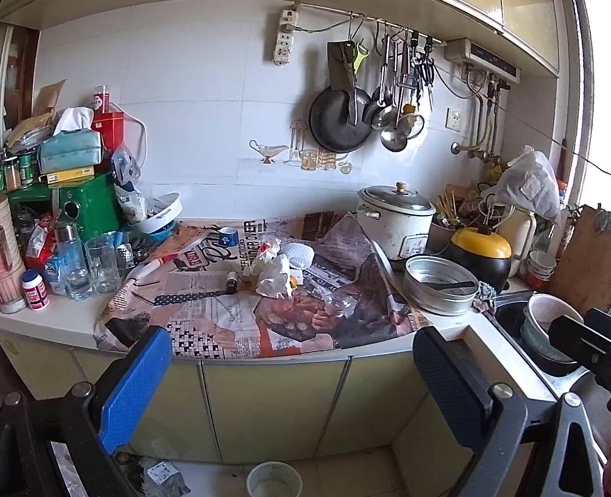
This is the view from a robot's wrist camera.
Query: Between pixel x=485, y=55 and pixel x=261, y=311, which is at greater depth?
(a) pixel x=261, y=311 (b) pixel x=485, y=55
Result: b
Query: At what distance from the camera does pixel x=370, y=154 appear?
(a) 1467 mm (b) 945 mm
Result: b
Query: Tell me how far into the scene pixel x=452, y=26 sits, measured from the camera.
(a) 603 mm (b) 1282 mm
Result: a
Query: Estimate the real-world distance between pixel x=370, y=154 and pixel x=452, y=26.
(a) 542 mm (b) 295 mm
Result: a
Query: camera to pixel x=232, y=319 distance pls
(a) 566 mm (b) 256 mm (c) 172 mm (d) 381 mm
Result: a
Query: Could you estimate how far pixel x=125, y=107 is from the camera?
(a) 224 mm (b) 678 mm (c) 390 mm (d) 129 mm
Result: b
